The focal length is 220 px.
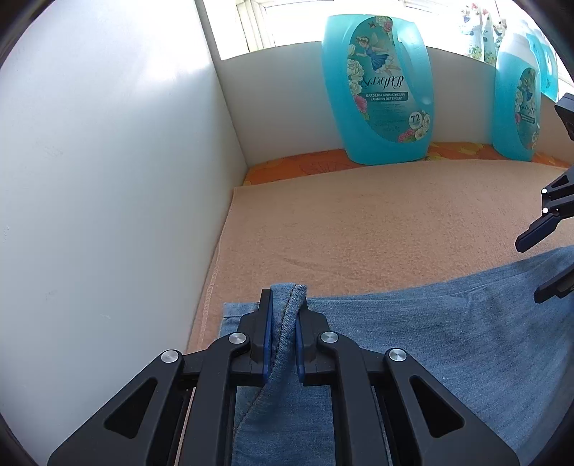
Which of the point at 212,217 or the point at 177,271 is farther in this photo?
the point at 212,217

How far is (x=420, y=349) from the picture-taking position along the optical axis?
109 mm

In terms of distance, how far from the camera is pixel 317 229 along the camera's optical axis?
0.709 feet

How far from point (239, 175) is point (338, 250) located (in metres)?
0.217

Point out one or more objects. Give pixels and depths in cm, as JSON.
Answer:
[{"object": "orange cloth", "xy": [308, 165], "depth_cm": 33.3}]

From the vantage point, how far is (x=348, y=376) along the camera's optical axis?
2.26 inches

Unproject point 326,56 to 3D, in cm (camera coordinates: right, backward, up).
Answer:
(5.8, -21.9, 24.1)

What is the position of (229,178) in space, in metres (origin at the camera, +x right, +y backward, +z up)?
(-0.074, -0.298, 0.082)

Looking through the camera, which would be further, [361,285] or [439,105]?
[439,105]

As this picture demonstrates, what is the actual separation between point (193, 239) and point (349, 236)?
14.4 centimetres

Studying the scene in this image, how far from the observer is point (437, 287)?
0.136m

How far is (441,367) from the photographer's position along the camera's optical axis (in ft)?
0.319

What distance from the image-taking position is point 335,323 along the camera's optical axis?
13.7 cm

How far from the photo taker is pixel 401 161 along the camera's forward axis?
11.22 inches

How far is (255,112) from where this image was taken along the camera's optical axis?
329 mm

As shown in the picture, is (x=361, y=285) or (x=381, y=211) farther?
(x=381, y=211)

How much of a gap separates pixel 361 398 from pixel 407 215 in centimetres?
19.8

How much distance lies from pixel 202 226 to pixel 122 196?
0.340ft
